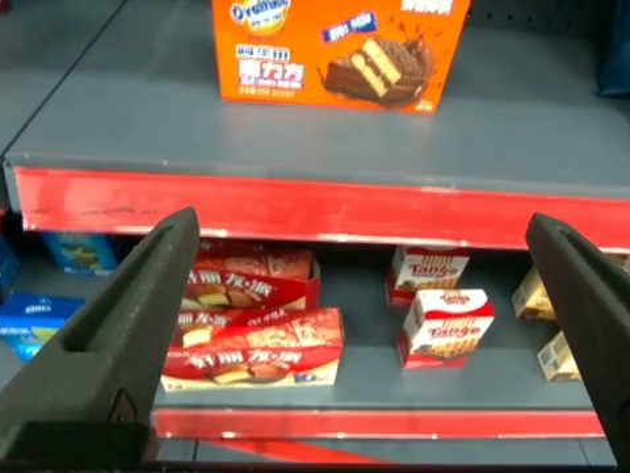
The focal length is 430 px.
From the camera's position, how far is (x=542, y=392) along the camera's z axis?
63.4 centimetres

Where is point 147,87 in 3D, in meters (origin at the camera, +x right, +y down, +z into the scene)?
(-0.137, -0.122, 0.360)

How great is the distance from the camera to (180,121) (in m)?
0.327

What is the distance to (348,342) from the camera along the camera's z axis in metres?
0.665

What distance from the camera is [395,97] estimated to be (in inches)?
13.67

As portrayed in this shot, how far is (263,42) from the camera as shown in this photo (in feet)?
1.040

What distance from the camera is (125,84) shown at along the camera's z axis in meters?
0.361

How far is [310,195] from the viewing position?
0.972ft

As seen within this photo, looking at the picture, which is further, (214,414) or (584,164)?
(214,414)

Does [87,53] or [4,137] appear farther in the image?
[87,53]

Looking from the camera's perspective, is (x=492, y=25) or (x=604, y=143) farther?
(x=492, y=25)

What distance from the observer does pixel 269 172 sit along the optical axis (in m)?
0.294

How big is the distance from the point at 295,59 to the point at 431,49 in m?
0.102

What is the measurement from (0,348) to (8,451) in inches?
27.78

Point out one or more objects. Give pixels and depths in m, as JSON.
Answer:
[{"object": "orange box", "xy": [337, 53], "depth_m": 0.322}]

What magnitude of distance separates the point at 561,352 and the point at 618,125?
0.371m

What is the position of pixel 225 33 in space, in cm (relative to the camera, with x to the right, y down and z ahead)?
(-6.4, -14.6, 31.3)

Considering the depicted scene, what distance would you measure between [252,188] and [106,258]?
0.491 m
